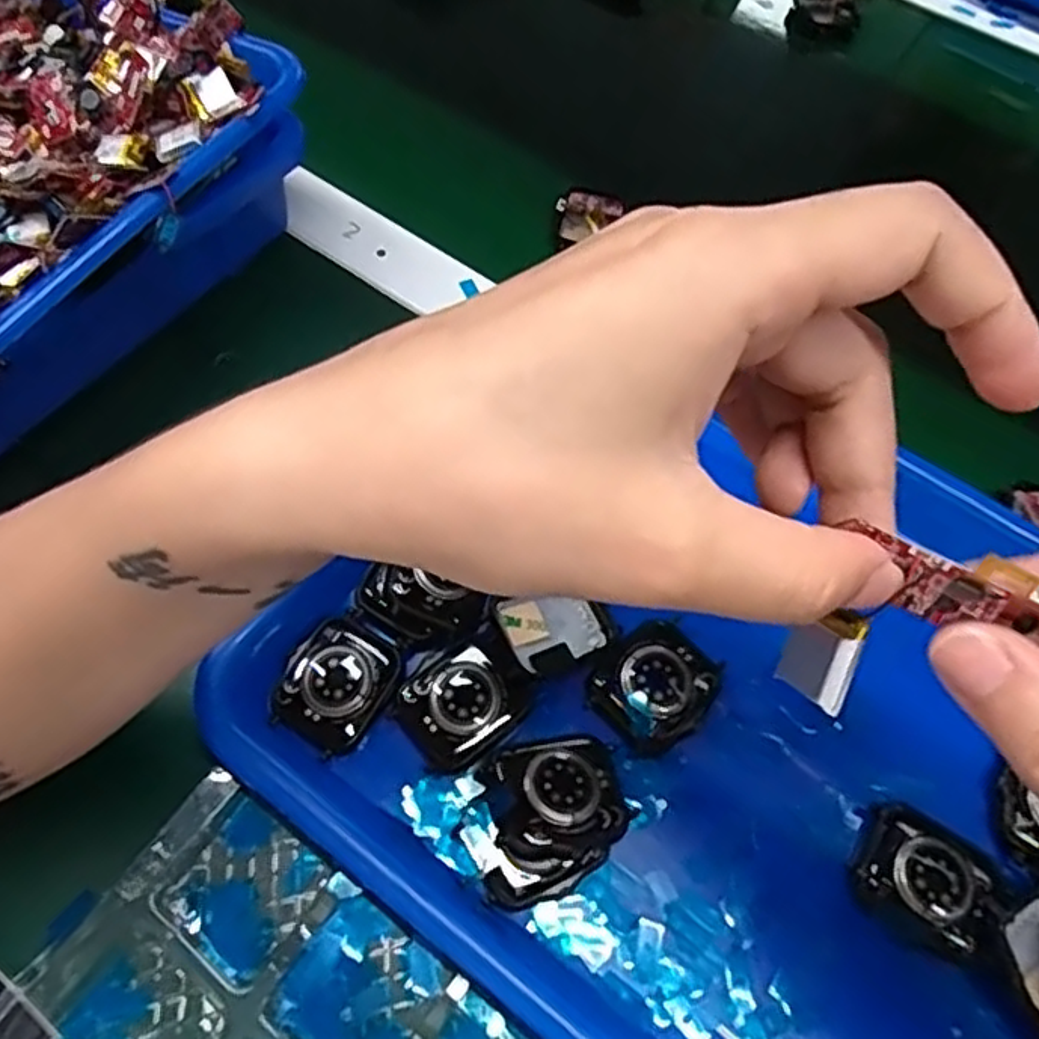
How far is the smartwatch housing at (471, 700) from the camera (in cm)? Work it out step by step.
Endpoints: (411, 742), (518, 663)
Physical size: about 4.7 cm
Size in the image = sqrt((518 - 411)^2 + (742 - 663)^2) = 133 px
Focal length: about 850 px
Depth = focal length * physical size / size in the image = 850 * 4.7 / 133 = 30.0 cm
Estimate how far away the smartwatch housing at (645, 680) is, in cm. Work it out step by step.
Endpoints: (695, 644), (612, 727)
Physical size: about 4.2 cm
Size in the image = sqrt((695 - 612)^2 + (727 - 644)^2) = 117 px
Depth = focal length * physical size / size in the image = 850 * 4.2 / 117 = 30.5 cm
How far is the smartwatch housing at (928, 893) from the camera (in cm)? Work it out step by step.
Endpoints: (856, 844), (999, 928)
Physical size: about 5.5 cm
Size in the image = sqrt((999 - 856)^2 + (928 - 844)^2) = 166 px
Depth = focal length * physical size / size in the image = 850 * 5.5 / 166 = 28.2 cm
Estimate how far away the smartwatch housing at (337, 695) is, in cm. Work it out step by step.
Endpoints: (373, 630), (299, 736)
Physical size: about 4.6 cm
Size in the image = sqrt((373 - 299)^2 + (736 - 630)^2) = 129 px
Depth = focal length * physical size / size in the image = 850 * 4.6 / 129 = 30.3 cm
